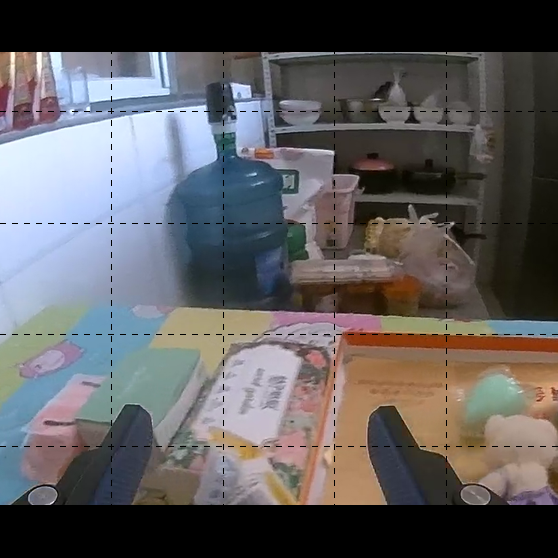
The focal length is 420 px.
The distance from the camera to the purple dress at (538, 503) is 18.1 cm.
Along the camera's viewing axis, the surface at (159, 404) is 25.5 cm out.
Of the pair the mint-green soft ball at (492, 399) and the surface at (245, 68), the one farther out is the surface at (245, 68).
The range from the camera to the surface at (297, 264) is 107.3 cm.
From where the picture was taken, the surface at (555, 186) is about 149.5 cm away.
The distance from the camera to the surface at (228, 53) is 181.9 cm.
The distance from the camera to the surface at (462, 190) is 187.4 cm.
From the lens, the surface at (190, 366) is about 29.2 cm away.
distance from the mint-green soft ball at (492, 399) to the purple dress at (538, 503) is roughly 9.6 cm
